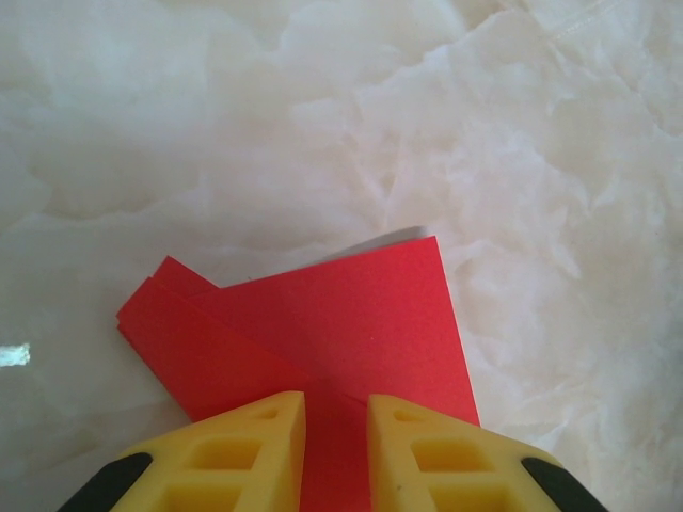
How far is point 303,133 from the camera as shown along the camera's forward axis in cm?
10.0

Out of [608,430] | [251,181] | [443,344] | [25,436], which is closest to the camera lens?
[25,436]

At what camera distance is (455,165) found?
0.399 ft

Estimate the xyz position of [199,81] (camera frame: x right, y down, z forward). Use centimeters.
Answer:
(-2.9, -3.8, 8.9)

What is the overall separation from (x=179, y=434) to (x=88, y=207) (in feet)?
0.149

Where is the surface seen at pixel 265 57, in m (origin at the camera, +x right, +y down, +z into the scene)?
(-0.016, -0.047, 0.096)

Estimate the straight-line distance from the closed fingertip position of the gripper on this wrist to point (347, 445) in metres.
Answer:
0.012

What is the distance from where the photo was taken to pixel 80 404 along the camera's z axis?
0.253 ft

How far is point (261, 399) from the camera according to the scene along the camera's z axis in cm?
8.5

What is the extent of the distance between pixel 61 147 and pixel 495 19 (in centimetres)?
12.9

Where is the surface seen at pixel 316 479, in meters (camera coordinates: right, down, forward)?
(-0.004, 0.051, 0.097)

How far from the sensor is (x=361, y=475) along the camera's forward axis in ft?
0.336

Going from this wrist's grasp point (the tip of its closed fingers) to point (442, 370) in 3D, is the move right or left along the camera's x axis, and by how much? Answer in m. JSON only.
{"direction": "right", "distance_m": 0.028}

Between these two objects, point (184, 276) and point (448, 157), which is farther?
point (448, 157)

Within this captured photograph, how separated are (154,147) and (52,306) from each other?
0.036 meters

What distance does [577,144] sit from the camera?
0.149 metres

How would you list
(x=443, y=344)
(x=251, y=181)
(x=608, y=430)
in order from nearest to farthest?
1. (x=251, y=181)
2. (x=443, y=344)
3. (x=608, y=430)

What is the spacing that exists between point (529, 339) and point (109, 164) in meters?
0.126

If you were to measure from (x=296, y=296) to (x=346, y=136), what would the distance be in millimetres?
42

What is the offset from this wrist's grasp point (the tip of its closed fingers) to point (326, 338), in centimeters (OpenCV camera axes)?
(-0.3, -1.6, 0.4)

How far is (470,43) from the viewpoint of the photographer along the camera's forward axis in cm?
12.7

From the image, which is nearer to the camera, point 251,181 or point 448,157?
point 251,181

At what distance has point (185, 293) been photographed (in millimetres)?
86

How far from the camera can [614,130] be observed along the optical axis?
16.0 centimetres

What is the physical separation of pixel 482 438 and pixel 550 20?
145 millimetres

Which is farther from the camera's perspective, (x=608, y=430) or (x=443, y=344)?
(x=608, y=430)

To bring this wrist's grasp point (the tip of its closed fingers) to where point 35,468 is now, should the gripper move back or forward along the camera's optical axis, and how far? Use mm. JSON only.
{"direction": "back", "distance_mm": 20}
